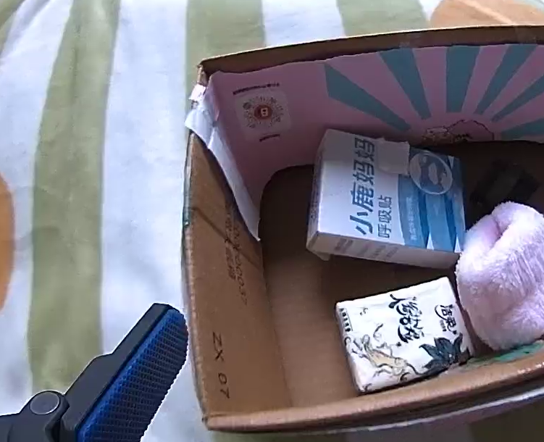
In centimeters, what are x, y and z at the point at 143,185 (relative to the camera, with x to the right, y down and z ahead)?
(-9.2, -2.4, 30.8)

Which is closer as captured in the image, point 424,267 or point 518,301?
point 518,301

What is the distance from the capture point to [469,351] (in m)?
0.202

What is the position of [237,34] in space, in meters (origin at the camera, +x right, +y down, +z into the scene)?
(-0.034, -0.157, 0.361)

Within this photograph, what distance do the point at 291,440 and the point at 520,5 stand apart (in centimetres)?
40.6

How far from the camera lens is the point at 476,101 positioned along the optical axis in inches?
9.35

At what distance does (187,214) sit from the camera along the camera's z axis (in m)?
0.178

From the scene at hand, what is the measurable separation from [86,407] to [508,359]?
0.150 metres

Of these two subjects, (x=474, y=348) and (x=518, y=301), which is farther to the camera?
(x=474, y=348)

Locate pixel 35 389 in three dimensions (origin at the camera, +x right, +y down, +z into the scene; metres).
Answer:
(-0.170, 0.116, 0.264)

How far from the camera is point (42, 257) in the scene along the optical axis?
0.989 ft

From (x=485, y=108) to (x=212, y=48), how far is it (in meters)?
0.227

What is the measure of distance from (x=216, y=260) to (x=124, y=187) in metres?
0.149

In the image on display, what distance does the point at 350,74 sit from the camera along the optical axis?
0.222 m

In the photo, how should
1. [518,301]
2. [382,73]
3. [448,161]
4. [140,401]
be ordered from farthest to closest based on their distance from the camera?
[448,161] → [382,73] → [518,301] → [140,401]

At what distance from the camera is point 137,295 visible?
0.908 feet

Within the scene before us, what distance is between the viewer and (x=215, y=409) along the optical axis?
0.144m

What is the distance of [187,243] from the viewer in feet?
0.566

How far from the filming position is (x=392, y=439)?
21.6 cm

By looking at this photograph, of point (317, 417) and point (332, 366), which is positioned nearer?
point (317, 417)

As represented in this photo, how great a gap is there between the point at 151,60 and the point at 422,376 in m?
0.314

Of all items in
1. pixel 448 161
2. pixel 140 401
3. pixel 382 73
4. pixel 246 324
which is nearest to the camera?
pixel 140 401

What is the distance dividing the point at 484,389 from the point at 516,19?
13.57 inches
